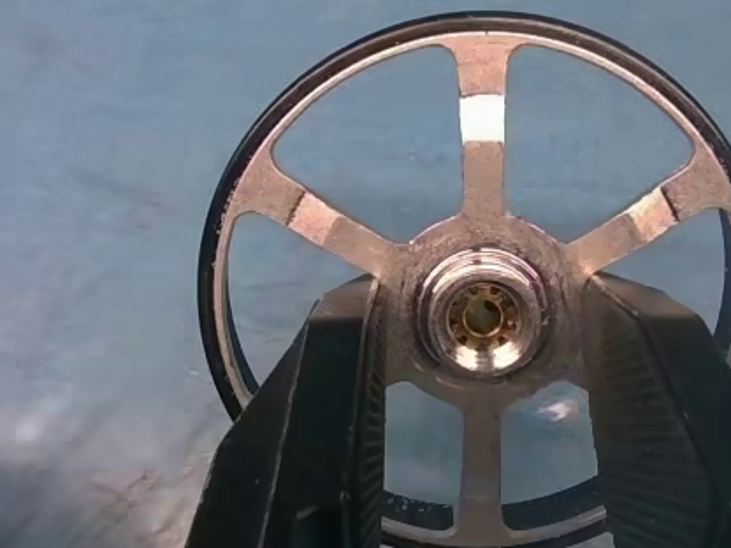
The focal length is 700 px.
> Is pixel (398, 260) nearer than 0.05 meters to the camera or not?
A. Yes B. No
B
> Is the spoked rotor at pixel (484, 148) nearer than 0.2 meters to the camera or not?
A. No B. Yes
B
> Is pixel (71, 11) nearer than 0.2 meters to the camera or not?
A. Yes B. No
B
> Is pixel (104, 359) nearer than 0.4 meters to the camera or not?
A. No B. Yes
B
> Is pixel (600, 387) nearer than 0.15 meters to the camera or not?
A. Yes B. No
A
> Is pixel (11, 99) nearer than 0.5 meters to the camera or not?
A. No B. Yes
B
